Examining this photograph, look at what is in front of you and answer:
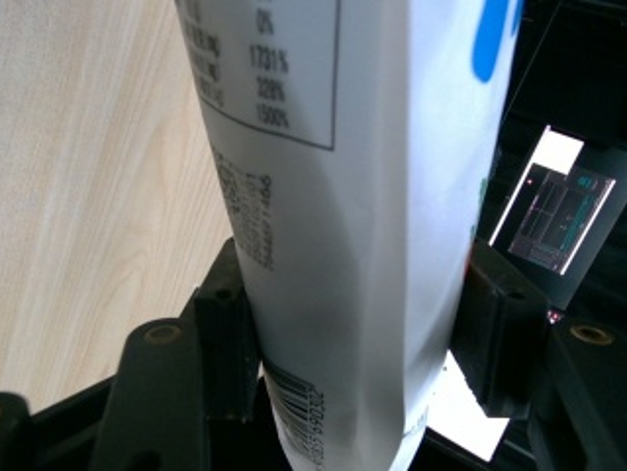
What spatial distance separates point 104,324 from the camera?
0.249m

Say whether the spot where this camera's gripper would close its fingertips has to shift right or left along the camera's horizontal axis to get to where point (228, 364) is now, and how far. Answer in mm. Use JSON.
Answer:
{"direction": "left", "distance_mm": 25}

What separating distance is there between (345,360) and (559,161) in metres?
1.503

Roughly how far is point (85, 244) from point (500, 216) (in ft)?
4.781

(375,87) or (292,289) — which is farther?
(292,289)

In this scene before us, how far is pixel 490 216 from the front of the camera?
57.99 inches

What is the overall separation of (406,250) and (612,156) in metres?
1.533

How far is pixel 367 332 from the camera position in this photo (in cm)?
6.9

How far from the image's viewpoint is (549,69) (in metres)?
1.381

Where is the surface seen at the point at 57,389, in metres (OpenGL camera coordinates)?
(-0.144, -0.087, -0.239)

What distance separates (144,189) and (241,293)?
0.575ft

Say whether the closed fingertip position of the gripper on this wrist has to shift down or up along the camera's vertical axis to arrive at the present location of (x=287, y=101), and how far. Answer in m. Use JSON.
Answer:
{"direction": "up", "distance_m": 0.022}

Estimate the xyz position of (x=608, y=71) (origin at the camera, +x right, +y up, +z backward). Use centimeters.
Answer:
(95.0, 52.7, -135.8)

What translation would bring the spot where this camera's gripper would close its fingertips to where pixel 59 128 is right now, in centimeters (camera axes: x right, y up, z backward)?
(-11.3, 5.0, -6.1)

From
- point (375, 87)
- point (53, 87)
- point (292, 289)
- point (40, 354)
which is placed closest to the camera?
point (375, 87)

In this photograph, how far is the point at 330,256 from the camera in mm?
62

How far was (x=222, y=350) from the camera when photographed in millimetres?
77

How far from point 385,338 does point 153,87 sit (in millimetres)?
187

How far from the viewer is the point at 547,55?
1.392 meters

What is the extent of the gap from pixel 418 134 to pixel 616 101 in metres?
1.636

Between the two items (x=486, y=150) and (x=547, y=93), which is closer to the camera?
(x=486, y=150)

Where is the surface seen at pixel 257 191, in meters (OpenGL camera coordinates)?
(-0.008, 0.006, -0.061)

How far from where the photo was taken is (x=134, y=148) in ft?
0.698

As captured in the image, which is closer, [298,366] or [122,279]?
[298,366]

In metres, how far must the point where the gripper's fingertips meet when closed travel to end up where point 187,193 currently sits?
0.181

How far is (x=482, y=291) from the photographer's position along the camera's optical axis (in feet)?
0.261

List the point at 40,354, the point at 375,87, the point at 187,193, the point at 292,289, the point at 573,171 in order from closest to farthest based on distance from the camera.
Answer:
the point at 375,87, the point at 292,289, the point at 40,354, the point at 187,193, the point at 573,171
